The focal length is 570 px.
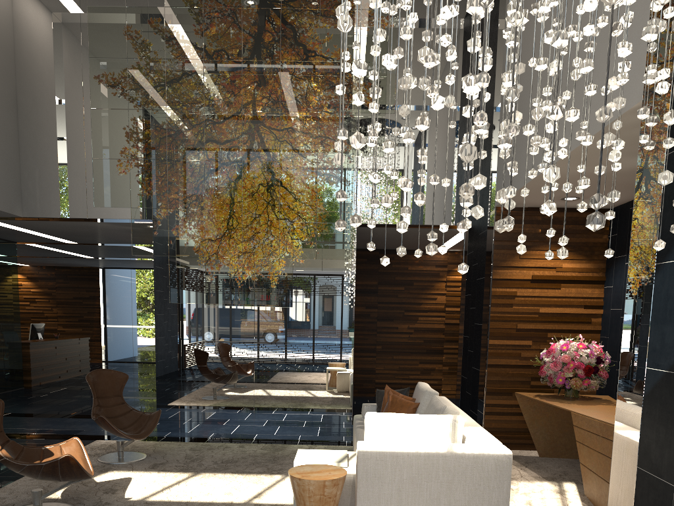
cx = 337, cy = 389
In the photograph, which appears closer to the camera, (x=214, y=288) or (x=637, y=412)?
(x=637, y=412)

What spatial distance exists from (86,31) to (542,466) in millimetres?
7936

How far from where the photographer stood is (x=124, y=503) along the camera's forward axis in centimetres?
459

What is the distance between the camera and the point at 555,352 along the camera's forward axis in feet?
19.1

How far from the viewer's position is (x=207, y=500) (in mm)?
4710

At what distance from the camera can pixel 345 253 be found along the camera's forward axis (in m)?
6.92

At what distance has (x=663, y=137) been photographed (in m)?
3.00

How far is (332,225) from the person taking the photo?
22.6ft

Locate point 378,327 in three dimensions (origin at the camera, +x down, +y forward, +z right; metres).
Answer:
(-1.19, 10.86, 0.79)

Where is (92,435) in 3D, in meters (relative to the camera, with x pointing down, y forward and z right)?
(0.57, 7.11, -3.06)

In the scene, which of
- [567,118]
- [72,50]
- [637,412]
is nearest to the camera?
[567,118]

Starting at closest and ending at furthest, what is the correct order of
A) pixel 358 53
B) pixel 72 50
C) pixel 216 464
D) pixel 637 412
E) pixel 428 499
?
pixel 637 412
pixel 428 499
pixel 216 464
pixel 358 53
pixel 72 50

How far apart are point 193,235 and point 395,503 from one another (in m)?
4.61

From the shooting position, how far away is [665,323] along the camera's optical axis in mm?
2941

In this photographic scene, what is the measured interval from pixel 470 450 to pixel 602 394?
3.45 m

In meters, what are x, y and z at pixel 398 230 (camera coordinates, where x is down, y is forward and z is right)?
(-0.63, 2.25, 0.24)

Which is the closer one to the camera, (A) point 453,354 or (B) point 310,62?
(B) point 310,62

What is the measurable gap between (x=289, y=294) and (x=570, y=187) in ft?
20.0

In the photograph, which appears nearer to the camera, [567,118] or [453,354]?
[567,118]

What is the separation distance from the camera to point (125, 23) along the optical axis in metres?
6.62

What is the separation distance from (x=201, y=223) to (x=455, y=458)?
4683 mm

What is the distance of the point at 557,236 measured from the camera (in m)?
6.42

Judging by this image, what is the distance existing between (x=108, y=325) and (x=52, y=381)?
17.3 ft
